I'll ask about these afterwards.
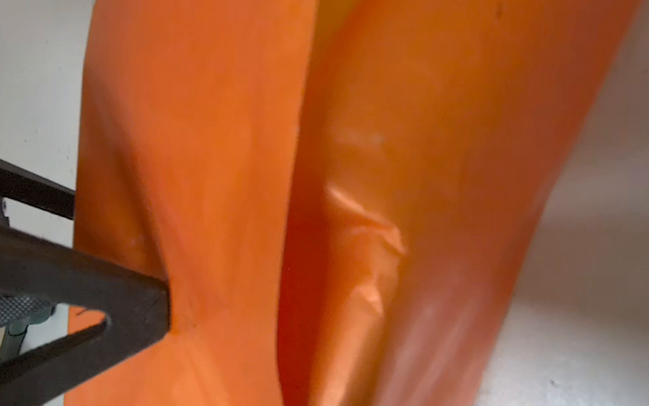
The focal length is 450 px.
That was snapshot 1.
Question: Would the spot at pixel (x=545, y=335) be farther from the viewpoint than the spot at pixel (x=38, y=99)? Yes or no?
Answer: no

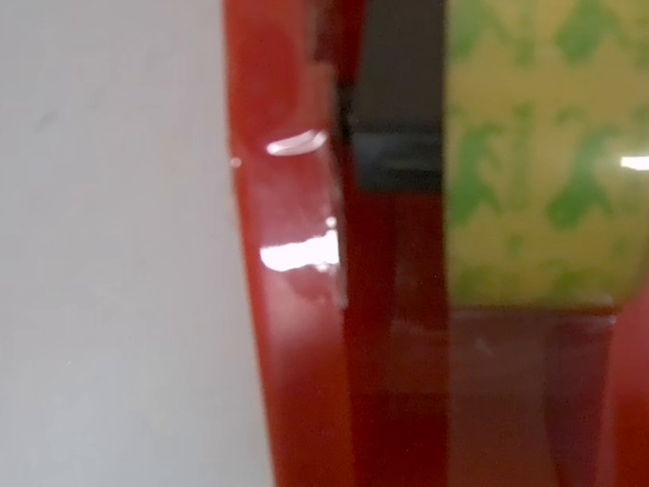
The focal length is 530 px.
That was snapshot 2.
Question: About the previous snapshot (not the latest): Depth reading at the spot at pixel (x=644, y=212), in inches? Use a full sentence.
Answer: The depth of the spot at pixel (x=644, y=212) is 4.3 inches.

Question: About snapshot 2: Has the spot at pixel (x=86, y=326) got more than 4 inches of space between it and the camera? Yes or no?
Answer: yes

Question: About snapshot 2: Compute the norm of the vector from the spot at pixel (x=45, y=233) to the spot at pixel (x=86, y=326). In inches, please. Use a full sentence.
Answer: The spot at pixel (x=45, y=233) and the spot at pixel (x=86, y=326) are 0.8 inches apart.

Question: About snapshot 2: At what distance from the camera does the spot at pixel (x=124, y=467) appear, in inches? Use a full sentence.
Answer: The scene depth at the spot at pixel (x=124, y=467) is 5.0 inches.

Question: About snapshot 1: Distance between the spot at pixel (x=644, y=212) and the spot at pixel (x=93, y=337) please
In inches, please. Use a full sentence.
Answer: From the spot at pixel (x=644, y=212) to the spot at pixel (x=93, y=337) it is 5.9 inches.

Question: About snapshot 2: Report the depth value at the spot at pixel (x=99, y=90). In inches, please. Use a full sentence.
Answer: The camera sees the spot at pixel (x=99, y=90) at a depth of 5.1 inches.

